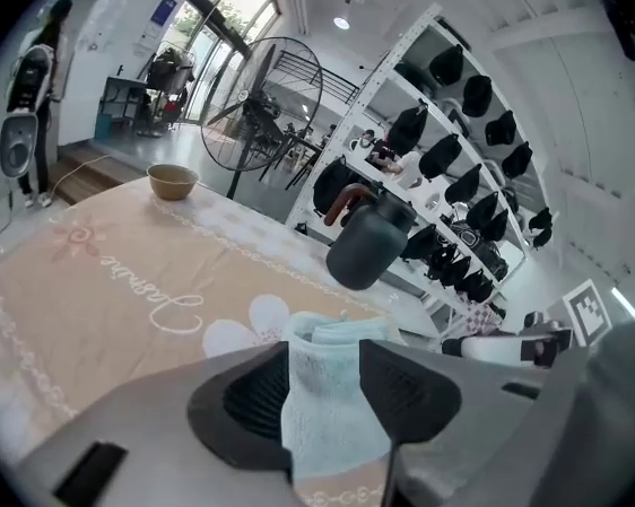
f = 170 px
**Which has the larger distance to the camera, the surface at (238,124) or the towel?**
surface at (238,124)

